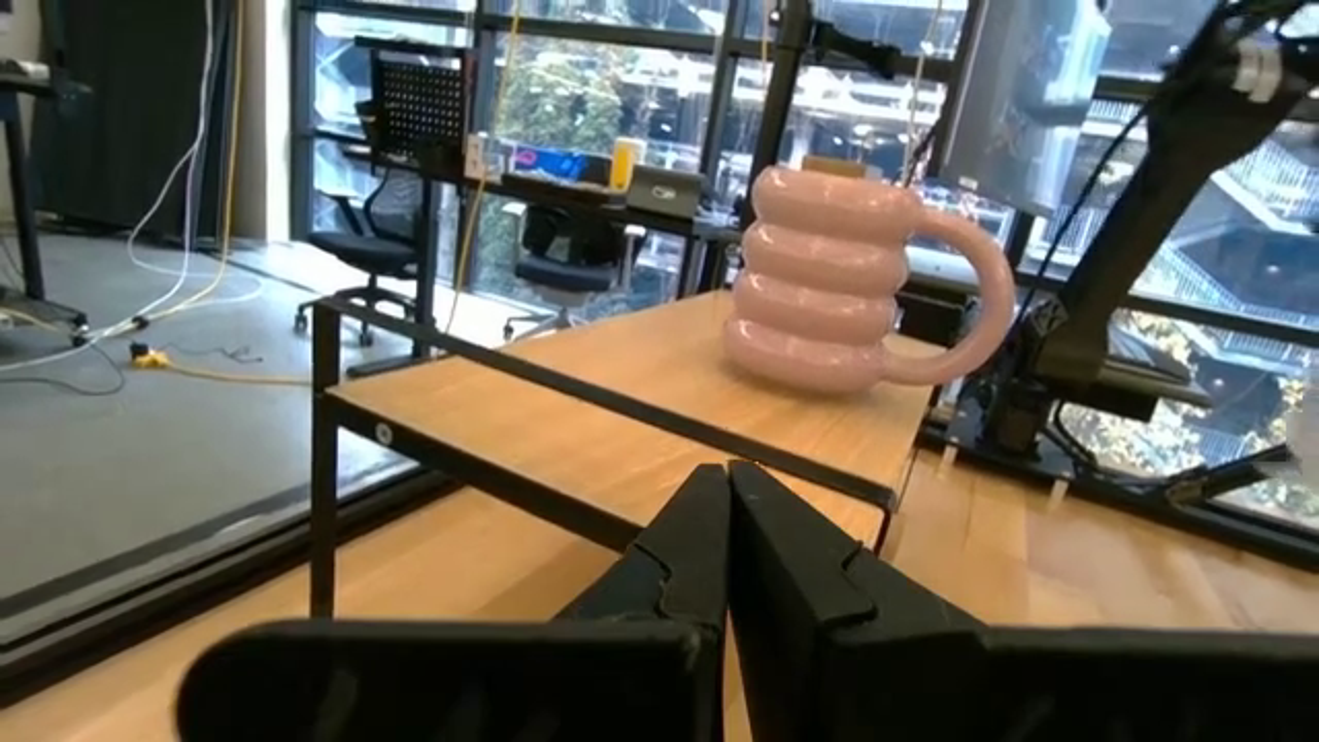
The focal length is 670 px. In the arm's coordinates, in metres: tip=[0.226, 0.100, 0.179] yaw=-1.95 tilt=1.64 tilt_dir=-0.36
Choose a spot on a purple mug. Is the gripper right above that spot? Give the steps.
Purple mug: at (846, 283)
Going straight down, the gripper lands: below the picture
Offset right in the picture ≈ 0.069 m
Offset up in the picture ≈ 0.207 m
Picture right, in the arm's axes = (cos(yaw), sin(yaw)) = (cos(-1.95), sin(-1.95)) = (-0.370, -0.929)
Picture up, in the arm's axes = (-sin(yaw), cos(yaw)) = (0.929, -0.370)
Move = offset right * picture right + offset up * picture up = 0.069 * (-0.370, -0.929) + 0.207 * (0.929, -0.370) = (0.167, -0.141) m
Target = tip + move = (0.226, 0.100) + (0.167, -0.141) = (0.393, -0.041) m
Length of the move = sqrt(0.167^2 + (-0.141)^2) = 0.219 m
Lined up (within 0.02 m)? 0.219 >= 0.02, so no
